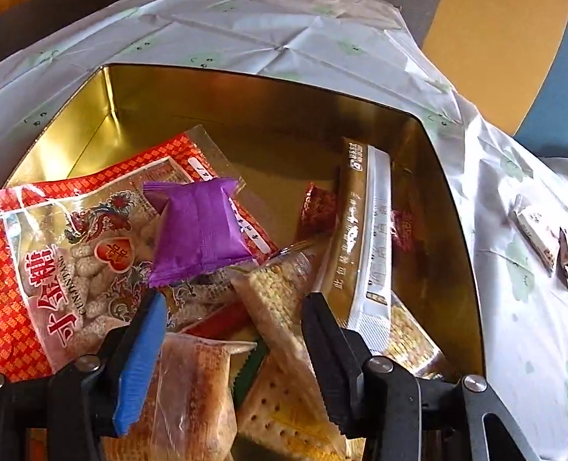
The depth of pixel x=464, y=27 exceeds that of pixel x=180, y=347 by 56.7 centimeters.
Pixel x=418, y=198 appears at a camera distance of 25.1 centimeters.
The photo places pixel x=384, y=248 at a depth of 18.8 centimeters.
